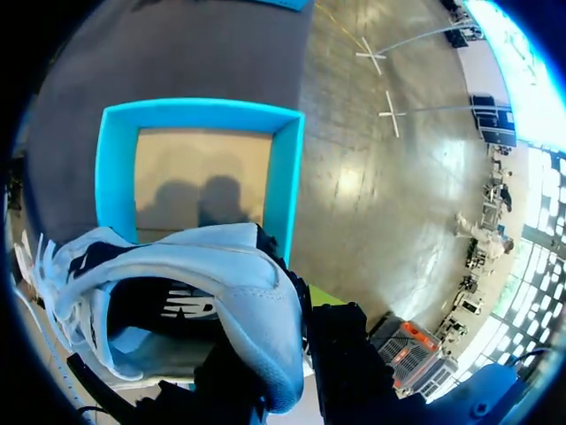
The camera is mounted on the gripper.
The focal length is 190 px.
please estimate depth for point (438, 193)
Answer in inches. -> about 83.3 in
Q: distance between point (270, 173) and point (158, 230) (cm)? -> about 26.3 cm
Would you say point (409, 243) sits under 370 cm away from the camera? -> yes
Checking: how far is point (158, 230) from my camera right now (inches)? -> about 12.2 in
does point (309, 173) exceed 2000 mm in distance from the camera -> no
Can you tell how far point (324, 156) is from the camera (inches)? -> about 50.8 in
